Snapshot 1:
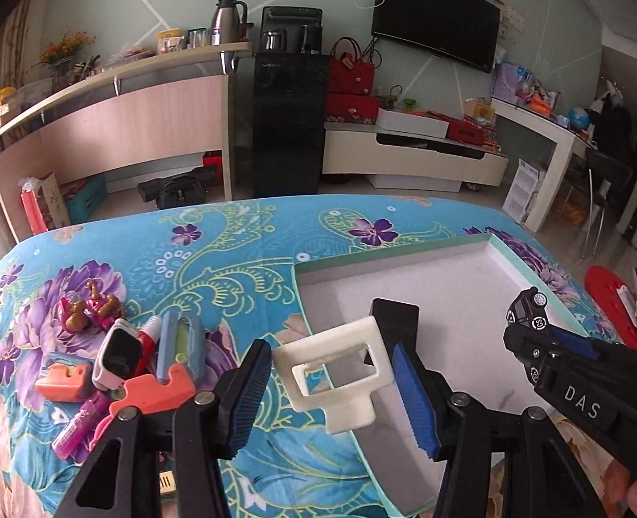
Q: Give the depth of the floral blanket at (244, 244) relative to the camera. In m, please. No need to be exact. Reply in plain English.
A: 0.32 meters, roughly.
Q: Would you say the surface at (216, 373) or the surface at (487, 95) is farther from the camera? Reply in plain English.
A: It would be the surface at (487, 95).
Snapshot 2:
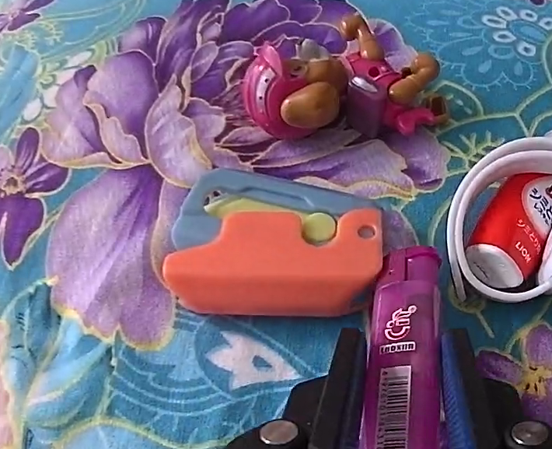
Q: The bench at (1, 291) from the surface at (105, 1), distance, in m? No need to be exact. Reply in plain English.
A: About 0.21 meters.
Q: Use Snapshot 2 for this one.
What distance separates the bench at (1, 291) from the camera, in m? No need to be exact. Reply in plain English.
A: 0.18 meters.
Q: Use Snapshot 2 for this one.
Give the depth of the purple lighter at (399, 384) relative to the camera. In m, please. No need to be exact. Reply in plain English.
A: Roughly 0.11 meters.
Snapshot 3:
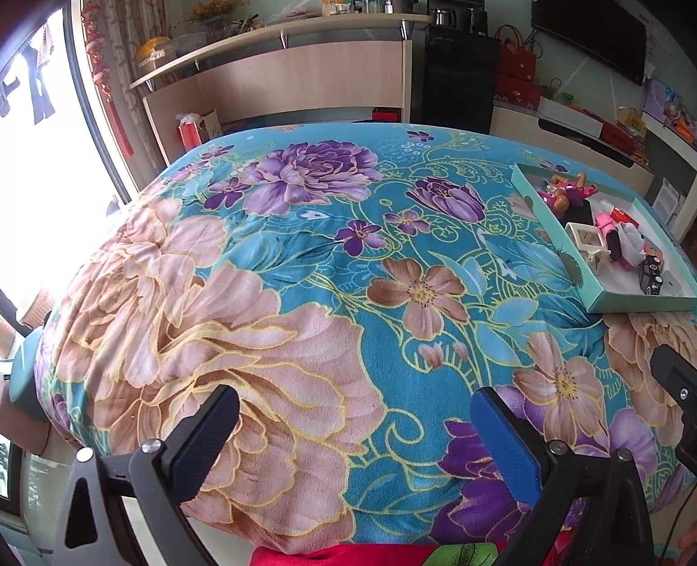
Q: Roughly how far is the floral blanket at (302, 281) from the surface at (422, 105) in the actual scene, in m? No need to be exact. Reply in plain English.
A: Somewhere around 1.42 meters.
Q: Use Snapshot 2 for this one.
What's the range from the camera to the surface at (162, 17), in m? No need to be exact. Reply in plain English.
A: Looks like 0.27 meters.
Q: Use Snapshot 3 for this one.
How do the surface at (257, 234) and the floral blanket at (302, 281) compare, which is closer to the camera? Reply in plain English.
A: It looks like the floral blanket at (302, 281) is nearer.
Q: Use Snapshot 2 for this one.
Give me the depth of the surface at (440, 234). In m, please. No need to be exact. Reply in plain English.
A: Depth: 0.16 meters.
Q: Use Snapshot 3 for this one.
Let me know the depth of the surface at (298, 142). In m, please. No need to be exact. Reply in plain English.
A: That's 0.42 meters.
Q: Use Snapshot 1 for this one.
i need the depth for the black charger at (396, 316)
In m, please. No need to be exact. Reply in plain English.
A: Roughly 0.22 meters.
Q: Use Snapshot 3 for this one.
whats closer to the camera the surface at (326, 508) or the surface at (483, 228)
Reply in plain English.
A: The surface at (326, 508), I think.
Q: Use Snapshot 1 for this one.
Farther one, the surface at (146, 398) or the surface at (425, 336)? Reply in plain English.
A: The surface at (425, 336).
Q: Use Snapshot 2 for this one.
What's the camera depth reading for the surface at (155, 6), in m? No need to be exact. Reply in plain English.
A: The camera is 0.28 meters from the surface at (155, 6).
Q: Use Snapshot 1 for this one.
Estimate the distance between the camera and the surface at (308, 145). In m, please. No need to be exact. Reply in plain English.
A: Roughly 1.19 meters.
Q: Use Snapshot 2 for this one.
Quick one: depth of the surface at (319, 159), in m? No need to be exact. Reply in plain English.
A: That's 0.19 meters.
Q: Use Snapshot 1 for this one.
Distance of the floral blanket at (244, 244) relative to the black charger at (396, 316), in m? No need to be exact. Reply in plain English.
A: It comes to 0.19 meters.
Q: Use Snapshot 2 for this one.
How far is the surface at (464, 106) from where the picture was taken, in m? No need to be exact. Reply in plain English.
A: Close to 0.20 meters.
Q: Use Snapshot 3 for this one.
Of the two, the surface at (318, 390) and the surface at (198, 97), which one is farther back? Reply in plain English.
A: I think the surface at (198, 97).
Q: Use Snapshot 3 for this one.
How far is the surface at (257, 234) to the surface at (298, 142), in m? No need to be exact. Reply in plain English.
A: My estimate is 0.25 meters.
